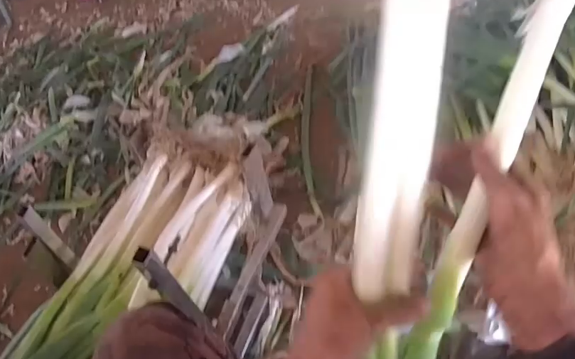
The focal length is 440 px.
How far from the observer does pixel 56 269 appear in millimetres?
738

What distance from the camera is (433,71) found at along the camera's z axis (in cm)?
28.8

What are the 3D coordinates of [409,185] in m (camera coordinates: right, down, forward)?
(0.088, 0.004, 0.311)

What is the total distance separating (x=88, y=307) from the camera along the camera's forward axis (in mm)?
618

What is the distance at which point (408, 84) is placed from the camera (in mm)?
293

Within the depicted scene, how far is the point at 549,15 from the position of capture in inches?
11.50

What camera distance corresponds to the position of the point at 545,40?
0.298 meters

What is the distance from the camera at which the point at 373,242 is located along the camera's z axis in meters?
0.322

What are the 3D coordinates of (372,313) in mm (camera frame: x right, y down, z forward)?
(62, 99, 309)

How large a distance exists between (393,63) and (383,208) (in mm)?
106

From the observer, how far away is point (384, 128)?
0.991 ft

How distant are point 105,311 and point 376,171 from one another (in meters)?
0.500

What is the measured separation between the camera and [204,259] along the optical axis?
28.53 inches

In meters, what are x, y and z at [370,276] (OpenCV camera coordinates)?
(0.064, 0.075, 0.330)
